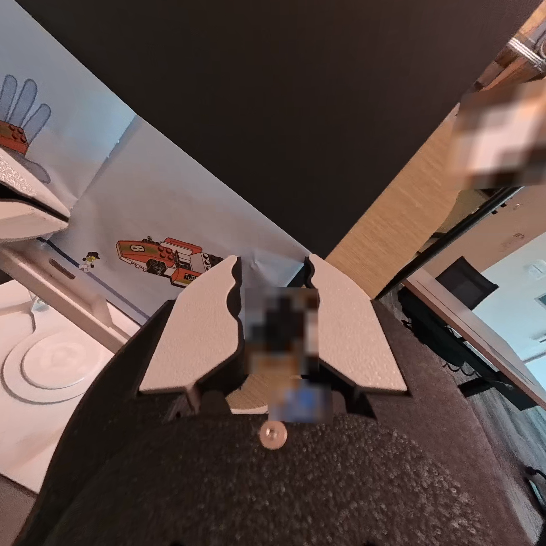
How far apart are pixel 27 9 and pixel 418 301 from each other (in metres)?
1.601

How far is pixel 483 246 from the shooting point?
3.863 metres

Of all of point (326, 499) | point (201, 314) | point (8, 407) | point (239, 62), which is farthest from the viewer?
point (8, 407)

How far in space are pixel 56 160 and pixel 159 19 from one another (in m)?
0.095

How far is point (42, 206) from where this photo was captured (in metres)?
0.123

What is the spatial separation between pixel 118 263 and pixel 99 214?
0.030m

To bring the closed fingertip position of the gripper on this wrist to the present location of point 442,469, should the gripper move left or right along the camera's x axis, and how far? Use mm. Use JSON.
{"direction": "right", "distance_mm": 33}

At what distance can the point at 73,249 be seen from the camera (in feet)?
0.456

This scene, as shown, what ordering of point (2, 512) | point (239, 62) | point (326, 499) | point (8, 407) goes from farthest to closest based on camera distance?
1. point (8, 407)
2. point (2, 512)
3. point (239, 62)
4. point (326, 499)

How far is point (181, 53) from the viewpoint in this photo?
0.121 m

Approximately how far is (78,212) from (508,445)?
3.789m

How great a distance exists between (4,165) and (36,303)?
221mm

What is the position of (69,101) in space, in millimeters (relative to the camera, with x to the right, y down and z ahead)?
(-110, -93, 124)

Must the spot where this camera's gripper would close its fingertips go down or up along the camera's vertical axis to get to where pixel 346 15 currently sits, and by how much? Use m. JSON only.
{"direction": "up", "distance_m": 0.122}

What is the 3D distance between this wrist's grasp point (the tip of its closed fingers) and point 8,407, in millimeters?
277

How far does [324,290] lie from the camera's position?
0.324 ft

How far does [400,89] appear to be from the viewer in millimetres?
124

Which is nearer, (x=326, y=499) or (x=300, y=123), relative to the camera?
(x=326, y=499)

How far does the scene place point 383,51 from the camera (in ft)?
0.393

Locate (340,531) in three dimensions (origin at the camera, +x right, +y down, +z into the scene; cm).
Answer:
(1.1, 4.2, 3.8)

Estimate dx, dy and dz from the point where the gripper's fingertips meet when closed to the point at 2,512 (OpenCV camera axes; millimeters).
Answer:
(-204, 190, 29)

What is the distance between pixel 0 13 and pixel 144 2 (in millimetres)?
80

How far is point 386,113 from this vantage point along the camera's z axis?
0.414ft

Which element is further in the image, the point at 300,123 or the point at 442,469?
the point at 300,123

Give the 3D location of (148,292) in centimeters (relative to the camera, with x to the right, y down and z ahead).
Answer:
(-7.9, 1.2, 14.5)

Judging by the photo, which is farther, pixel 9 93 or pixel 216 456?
pixel 9 93

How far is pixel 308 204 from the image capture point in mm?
136
